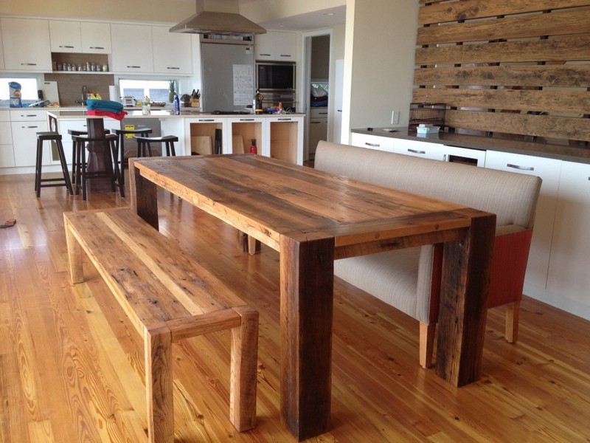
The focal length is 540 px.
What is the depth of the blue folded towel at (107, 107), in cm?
551.6
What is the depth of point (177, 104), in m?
6.531
